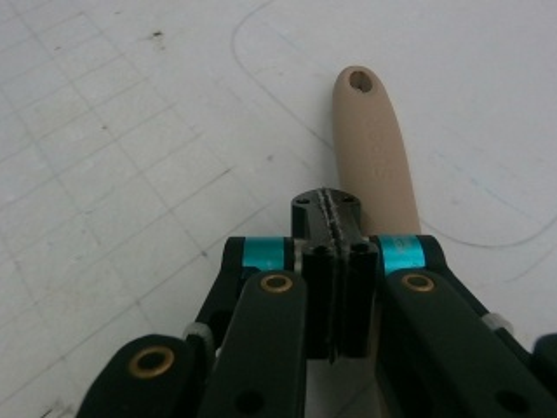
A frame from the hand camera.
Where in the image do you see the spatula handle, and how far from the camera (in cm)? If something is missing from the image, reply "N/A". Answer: 368,138, 9.8 cm
